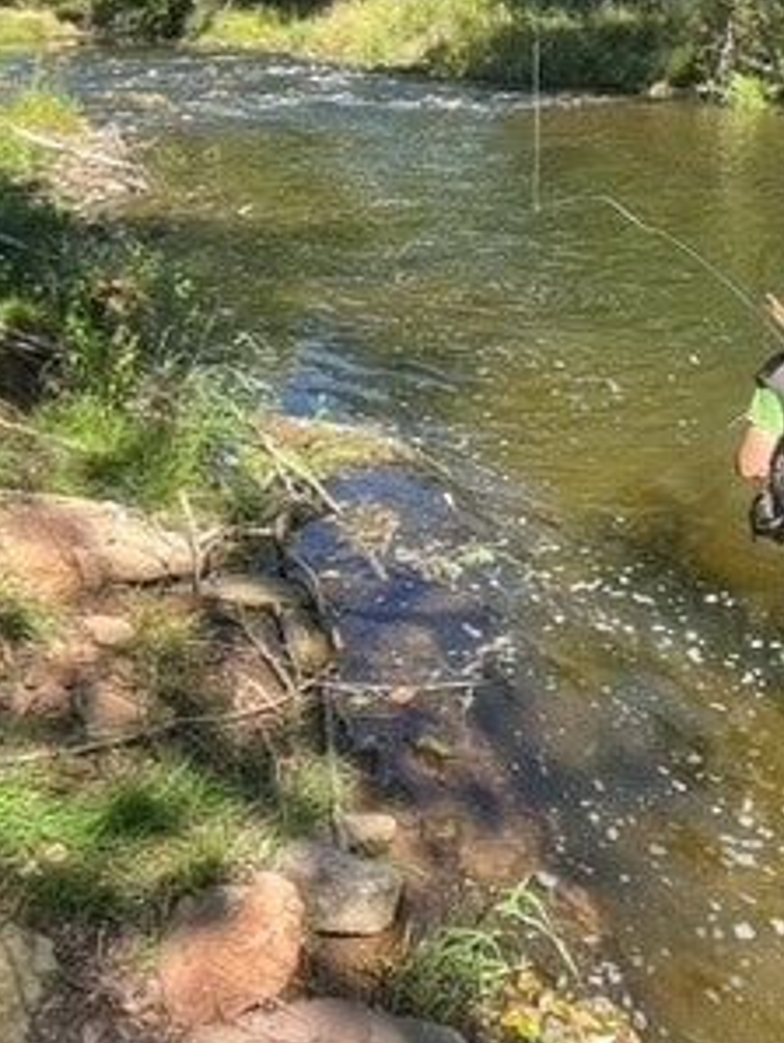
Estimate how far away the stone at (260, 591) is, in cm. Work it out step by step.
Opposite edges: (200, 588), (306, 598)
Real size ≈ 40.3 cm
Apparent size = sqrt((306 - 200)^2 + (598 - 588)^2) = 106 px
Focal length ≈ 1350 px
Depth = focal length * real size / apparent size = 1350 * 40.3 / 106 = 513.3 cm
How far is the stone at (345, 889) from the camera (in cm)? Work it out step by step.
Opposite edges: (275, 870), (398, 871)
Real size ≈ 31.6 cm
Apparent size = sqrt((398 - 275)^2 + (871 - 870)^2) = 123 px
Depth = focal length * real size / apparent size = 1350 * 31.6 / 123 = 346.8 cm
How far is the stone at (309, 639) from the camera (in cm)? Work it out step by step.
Opposite edges: (296, 609), (316, 676)
Real size ≈ 25.5 cm
Apparent size = sqrt((316 - 296)^2 + (676 - 609)^2) = 70 px
Depth = focal length * real size / apparent size = 1350 * 25.5 / 70 = 491.8 cm
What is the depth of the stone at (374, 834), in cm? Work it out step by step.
Opposite edges: (342, 830), (400, 830)
Real size ≈ 16.8 cm
Apparent size = 400 - 342 = 58 px
Depth = focal length * real size / apparent size = 1350 * 16.8 / 58 = 391.0 cm
